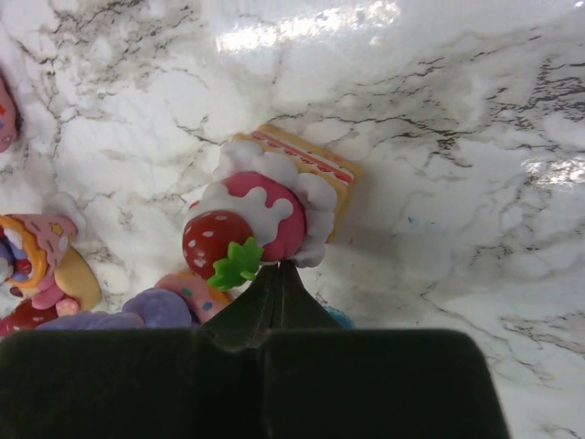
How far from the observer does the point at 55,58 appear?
190 millimetres

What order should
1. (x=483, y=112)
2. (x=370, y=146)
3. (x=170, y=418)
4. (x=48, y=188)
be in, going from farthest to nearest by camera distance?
(x=48, y=188) > (x=370, y=146) > (x=483, y=112) > (x=170, y=418)

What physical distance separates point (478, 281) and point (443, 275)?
1.3 cm

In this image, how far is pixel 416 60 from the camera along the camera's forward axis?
120 mm

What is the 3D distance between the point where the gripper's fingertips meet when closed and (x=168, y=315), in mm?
68

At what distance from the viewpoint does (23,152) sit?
9.38 inches

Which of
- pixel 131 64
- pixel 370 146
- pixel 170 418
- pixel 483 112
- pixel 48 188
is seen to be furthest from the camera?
pixel 48 188

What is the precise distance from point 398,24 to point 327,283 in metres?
0.113

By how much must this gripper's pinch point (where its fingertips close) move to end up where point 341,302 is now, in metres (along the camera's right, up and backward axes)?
(0.029, -0.020, -0.027)

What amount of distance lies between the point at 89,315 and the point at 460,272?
0.158 m

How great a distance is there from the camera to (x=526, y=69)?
108 millimetres

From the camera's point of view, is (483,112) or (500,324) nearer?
(483,112)

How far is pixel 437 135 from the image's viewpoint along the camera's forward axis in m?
0.126

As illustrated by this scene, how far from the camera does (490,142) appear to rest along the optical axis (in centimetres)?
12.0

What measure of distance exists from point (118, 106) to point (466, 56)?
163mm

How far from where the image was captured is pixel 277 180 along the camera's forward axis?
0.123 m

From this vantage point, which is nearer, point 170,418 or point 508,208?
point 170,418

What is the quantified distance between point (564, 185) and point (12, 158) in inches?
12.41

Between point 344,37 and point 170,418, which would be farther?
point 344,37

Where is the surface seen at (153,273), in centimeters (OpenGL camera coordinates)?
(-9.2, -3.4, -23.2)

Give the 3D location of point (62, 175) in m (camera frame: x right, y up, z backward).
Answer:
(-0.151, 0.030, -0.230)

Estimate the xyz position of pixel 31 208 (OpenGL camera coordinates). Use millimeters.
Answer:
(-196, 9, -264)

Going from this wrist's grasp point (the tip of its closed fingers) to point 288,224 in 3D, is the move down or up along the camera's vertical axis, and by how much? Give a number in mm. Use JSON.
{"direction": "up", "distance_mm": 19}

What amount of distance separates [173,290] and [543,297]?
17.0cm

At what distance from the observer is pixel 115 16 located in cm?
16.3

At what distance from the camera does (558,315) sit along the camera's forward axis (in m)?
0.134

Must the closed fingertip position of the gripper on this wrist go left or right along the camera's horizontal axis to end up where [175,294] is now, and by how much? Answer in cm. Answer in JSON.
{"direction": "left", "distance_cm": 5.6}
